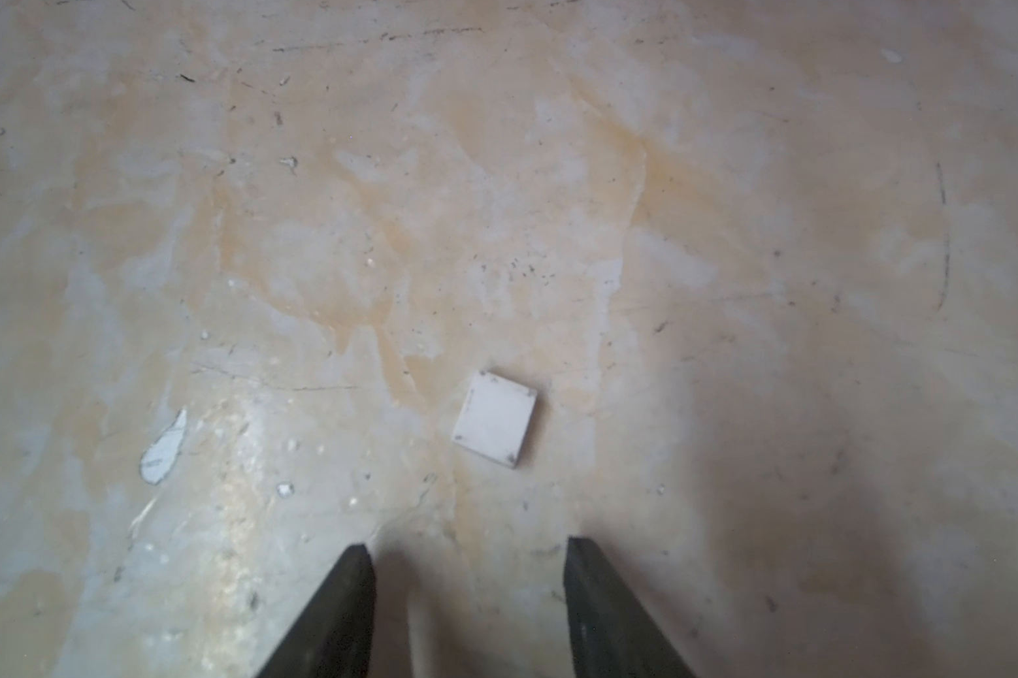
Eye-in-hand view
How far does the camera sit from the white usb cover @ column 494, row 419? No need to be exact. ~111 millimeters.
How wide is the white usb cover @ column 494, row 419, so I know how far to open the claw? No need to be exact. ~17 millimeters.
